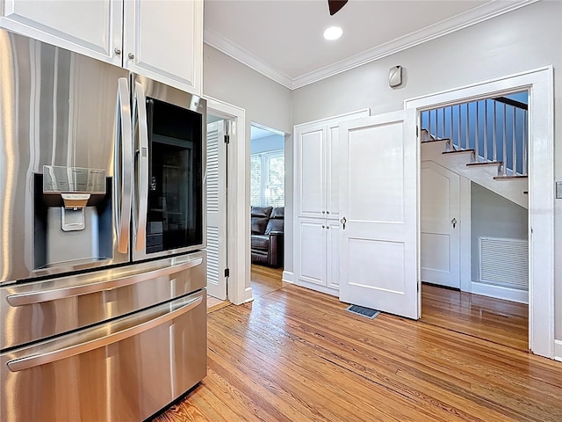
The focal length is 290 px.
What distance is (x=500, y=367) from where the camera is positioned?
2.02 m

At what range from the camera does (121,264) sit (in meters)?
1.32

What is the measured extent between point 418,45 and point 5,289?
352cm

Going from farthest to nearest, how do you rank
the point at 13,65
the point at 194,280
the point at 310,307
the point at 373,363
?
the point at 310,307 > the point at 373,363 > the point at 194,280 > the point at 13,65

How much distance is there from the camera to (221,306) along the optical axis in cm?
315

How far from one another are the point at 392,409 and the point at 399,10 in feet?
9.69

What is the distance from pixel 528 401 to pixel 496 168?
2.51 m

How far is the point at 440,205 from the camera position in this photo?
12.9 feet

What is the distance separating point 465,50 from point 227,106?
227 cm

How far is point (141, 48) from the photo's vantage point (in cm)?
148

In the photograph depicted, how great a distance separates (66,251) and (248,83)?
2.69 m

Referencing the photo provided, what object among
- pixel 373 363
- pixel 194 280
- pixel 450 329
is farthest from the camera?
pixel 450 329

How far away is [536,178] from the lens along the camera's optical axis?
2.21 m

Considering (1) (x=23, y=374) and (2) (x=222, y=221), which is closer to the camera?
(1) (x=23, y=374)

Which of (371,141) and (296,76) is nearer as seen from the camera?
(371,141)

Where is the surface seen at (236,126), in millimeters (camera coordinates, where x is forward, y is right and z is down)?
(3104, -480, -916)

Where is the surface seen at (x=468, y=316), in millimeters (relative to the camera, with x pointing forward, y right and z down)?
(2906, 1898, 1071)

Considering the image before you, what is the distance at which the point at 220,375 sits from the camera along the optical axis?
1905 millimetres

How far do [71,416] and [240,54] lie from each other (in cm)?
317

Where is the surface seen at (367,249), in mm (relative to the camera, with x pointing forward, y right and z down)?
(3100, 934, 413)

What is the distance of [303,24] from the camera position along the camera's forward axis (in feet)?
8.57

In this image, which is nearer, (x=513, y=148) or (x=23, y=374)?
(x=23, y=374)

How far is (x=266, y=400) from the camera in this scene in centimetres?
168
